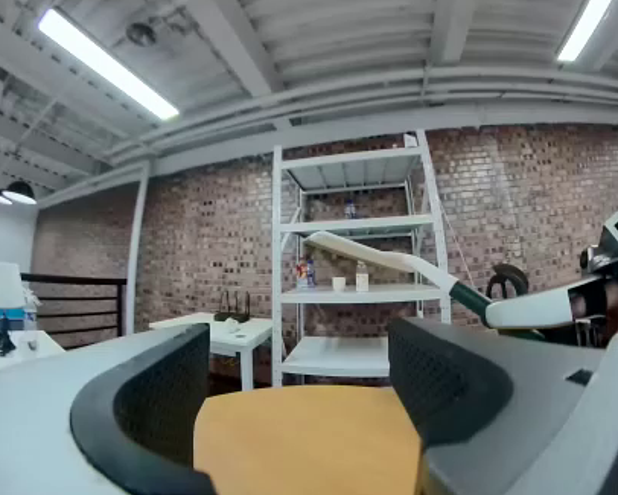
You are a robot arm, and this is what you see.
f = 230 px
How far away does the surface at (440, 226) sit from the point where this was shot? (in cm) 121 cm.
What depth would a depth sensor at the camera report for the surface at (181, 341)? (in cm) 7 cm.
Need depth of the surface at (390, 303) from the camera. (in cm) 190 cm.
